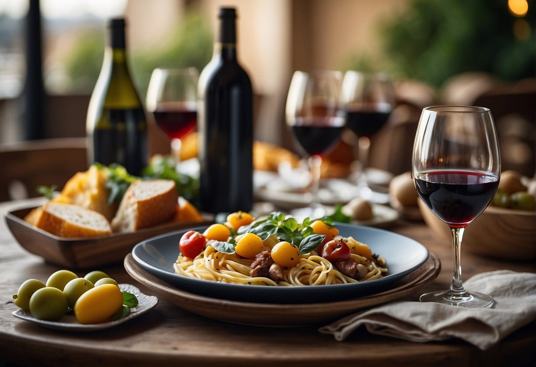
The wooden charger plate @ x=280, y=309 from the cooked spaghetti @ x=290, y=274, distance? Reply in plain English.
I get 72 mm.
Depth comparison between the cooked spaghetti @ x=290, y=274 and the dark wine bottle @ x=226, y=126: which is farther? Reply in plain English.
The dark wine bottle.
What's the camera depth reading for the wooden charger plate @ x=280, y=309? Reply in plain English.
867 mm.
